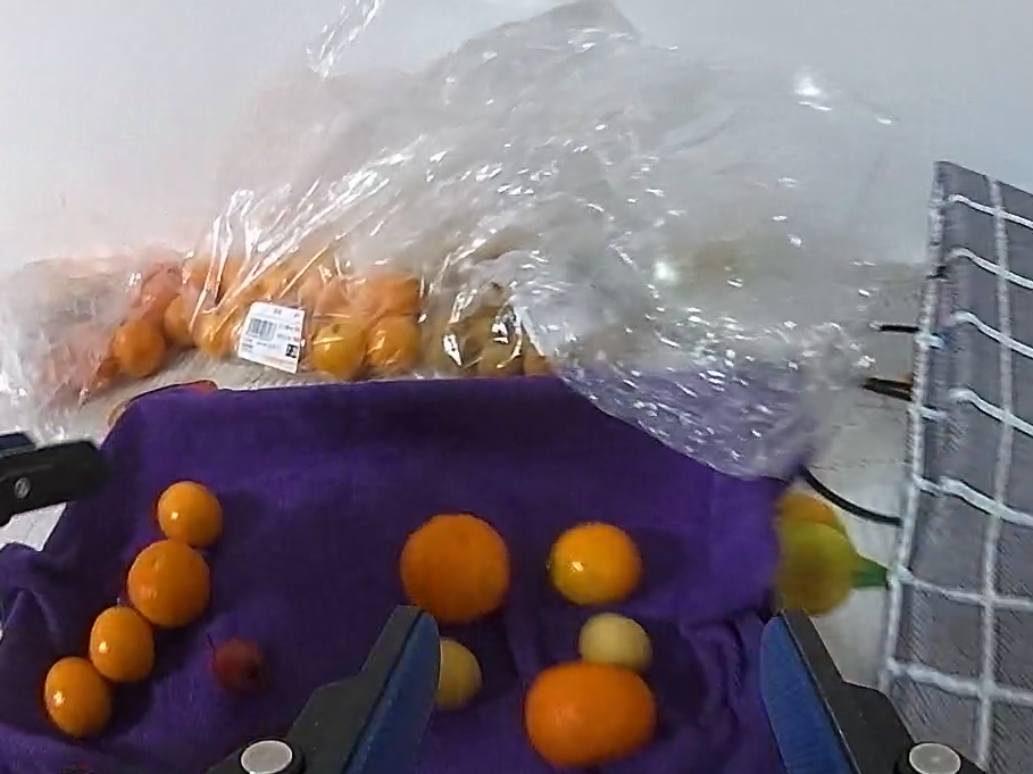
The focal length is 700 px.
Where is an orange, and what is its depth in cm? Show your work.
Location: (457, 560)
Edges: (400, 568), (509, 568)
Size in pixels = 509 - 400 = 109 px
Actual size ~ 4.2 cm
Depth = focal length * actual size / size in pixels = 700 * 4.2 / 109 = 27.0 cm
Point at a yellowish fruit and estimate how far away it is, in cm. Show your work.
Location: (608, 637)
Edges: (579, 633), (652, 647)
Size in pixels = sqrt((652 - 579)**2 + (647 - 633)**2) = 74 px
Actual size ~ 2.6 cm
Depth = focal length * actual size / size in pixels = 700 * 2.6 / 74 = 24.6 cm
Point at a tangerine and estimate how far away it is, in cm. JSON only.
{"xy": [166, 581], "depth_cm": 25.6}
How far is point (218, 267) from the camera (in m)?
0.408
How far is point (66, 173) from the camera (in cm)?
40.5
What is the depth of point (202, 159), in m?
0.410
